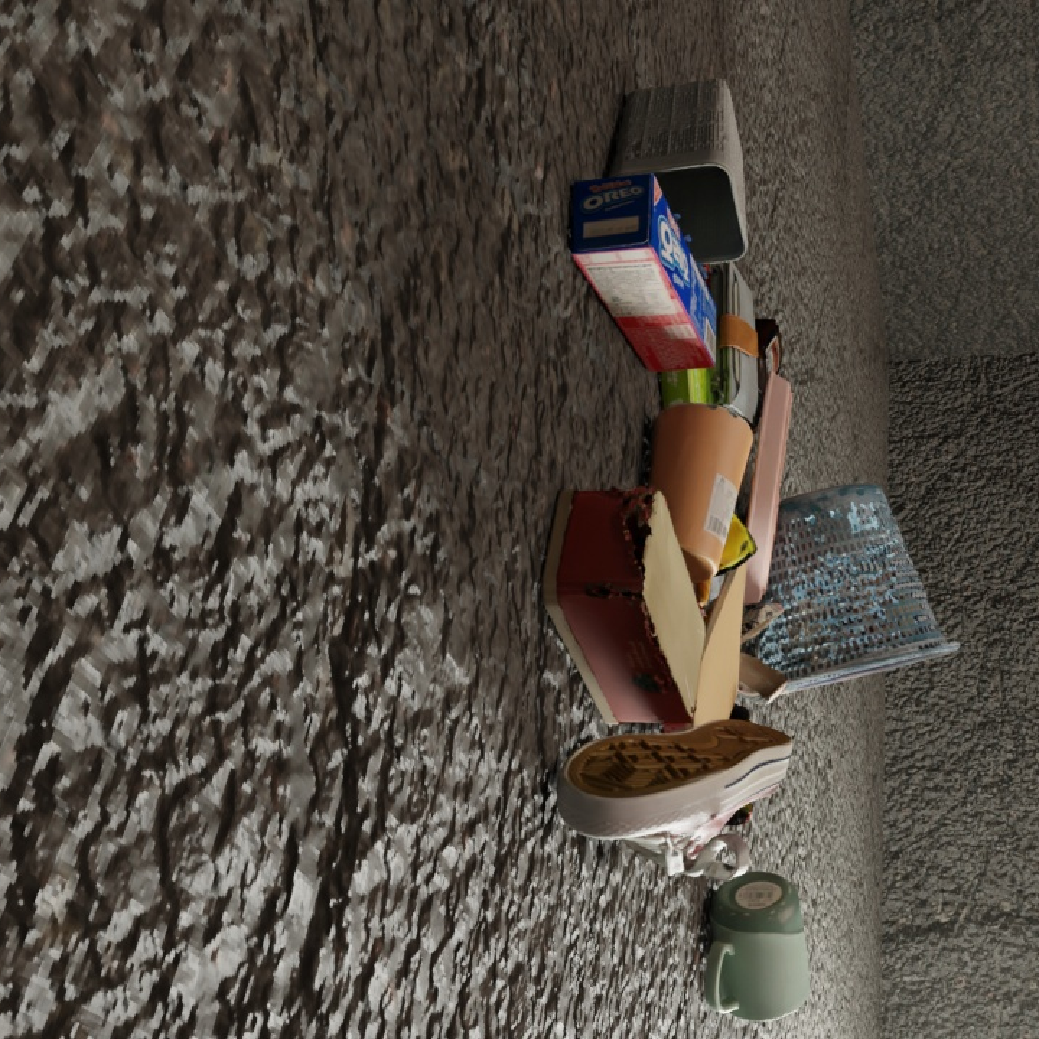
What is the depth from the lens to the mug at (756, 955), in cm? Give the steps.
Edge pixels: (756, 871), (756, 1021)
Physical size across the line of sight ≈ 13.2 cm
Size in pixels = 1021 - 871 = 150 px
Focal length ≈ 1320 px
Distance = focal length * physical size / size in pixels = 1320 * 13.2 / 150 = 116.2 cm
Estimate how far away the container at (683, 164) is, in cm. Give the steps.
Edge pixels: (704, 80), (704, 263)
Physical size across the line of sight ≈ 13.6 cm
Size in pixels = 263 - 80 = 183 px
Distance = focal length * physical size / size in pixels = 1320 * 13.6 / 183 = 98.1 cm
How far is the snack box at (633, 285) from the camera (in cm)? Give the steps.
Edge pixels: (594, 178), (690, 369)
Physical size across the line of sight ≈ 15.0 cm
Size in pixels = sqrt((690 - 594)^2 + (369 - 178)^2) = 214 px
Distance = focal length * physical size / size in pixels = 1320 * 15.0 / 214 = 92.5 cm
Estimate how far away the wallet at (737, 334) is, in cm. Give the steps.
Edge pixels: (734, 263), (738, 416)
Physical size across the line of sight ≈ 13.5 cm
Size in pixels = sqrt((738 - 734)^2 + (416 - 263)^2) = 153 px
Distance = focal length * physical size / size in pixels = 1320 * 13.5 / 153 = 116.5 cm
